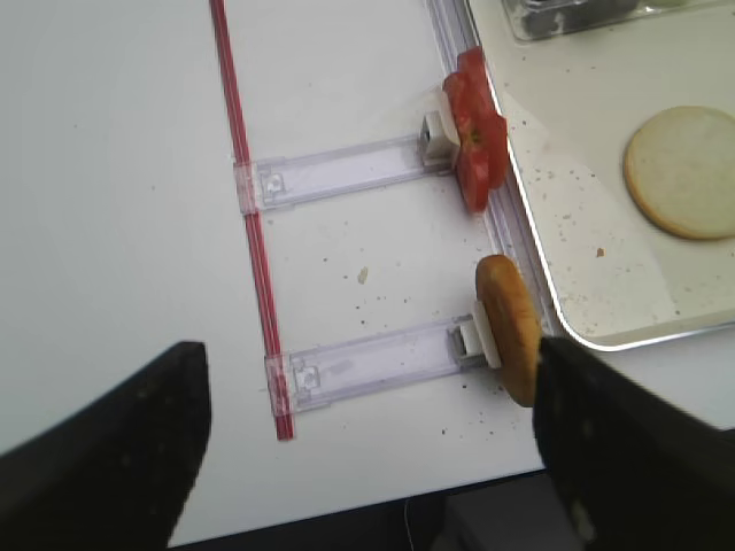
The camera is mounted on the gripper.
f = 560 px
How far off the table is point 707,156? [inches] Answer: 0.6 inches
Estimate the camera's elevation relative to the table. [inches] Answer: 14.9 inches
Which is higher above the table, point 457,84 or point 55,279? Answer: point 457,84
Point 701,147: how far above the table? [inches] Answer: 0.6 inches
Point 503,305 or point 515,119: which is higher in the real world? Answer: point 503,305
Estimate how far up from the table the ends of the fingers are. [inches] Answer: 10.0 inches
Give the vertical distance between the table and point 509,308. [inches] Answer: 3.4 inches
